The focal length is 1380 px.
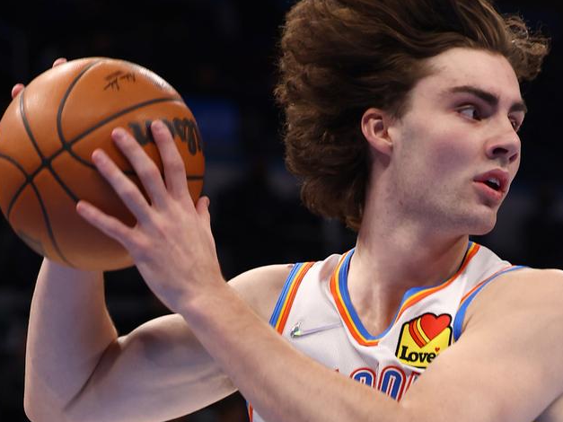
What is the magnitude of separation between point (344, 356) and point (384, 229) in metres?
0.36

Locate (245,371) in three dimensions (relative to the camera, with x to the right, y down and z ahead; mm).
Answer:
(-71, 319, 2761)

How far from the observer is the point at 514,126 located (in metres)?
3.38

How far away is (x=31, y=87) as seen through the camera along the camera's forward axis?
3.16 metres

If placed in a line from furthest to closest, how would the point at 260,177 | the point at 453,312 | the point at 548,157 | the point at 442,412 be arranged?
the point at 548,157
the point at 260,177
the point at 453,312
the point at 442,412

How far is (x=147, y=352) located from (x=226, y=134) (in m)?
13.3

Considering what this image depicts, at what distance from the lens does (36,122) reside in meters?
3.07

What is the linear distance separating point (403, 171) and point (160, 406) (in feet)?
2.87

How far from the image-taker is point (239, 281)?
3607mm

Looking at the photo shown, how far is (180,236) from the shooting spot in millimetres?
2840

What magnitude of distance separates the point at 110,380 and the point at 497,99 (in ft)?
3.86

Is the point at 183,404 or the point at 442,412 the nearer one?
the point at 442,412

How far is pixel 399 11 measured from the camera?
11.3ft

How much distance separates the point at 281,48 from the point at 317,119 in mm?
282

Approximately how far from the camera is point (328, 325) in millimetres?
3390

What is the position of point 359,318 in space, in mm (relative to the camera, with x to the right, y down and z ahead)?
(192, 264, 3395)

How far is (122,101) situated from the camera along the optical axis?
9.93ft

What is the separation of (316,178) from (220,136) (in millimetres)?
12889

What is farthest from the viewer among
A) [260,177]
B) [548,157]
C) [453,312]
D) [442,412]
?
[548,157]

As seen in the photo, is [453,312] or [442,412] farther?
[453,312]

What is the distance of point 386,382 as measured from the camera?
3232mm

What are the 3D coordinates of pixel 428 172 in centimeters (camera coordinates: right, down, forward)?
(35, -9, 330)

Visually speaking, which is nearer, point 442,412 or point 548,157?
point 442,412
